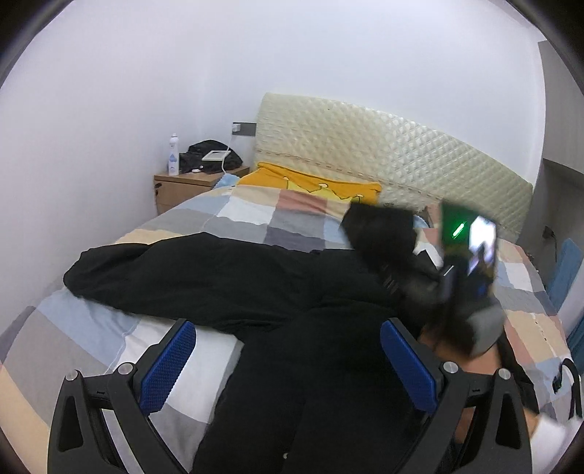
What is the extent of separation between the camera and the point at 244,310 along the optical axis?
0.327 metres

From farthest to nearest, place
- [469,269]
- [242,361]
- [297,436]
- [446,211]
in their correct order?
[242,361] > [297,436] > [446,211] > [469,269]

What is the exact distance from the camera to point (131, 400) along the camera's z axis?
4.8cm

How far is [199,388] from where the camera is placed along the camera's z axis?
9.50 inches

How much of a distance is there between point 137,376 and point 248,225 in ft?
2.034

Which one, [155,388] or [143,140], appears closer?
[155,388]

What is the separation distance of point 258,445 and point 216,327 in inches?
7.52

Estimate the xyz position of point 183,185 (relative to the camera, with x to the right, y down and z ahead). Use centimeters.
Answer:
(-53.1, -34.7, 100.6)

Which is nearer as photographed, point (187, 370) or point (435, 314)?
point (435, 314)

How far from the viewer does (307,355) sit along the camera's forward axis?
27.9cm

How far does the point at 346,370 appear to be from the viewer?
26.0 cm

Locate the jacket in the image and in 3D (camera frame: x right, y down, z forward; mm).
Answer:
[256, 277], at (-56, 39, 380)

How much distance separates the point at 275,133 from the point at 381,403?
120.3cm

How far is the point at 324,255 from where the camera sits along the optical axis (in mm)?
483

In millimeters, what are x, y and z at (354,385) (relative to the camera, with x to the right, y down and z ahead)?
(83, 165, 240)

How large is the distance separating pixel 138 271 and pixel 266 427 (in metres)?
0.328

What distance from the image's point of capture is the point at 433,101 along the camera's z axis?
2.658 ft

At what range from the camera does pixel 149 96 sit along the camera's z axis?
2.499 ft
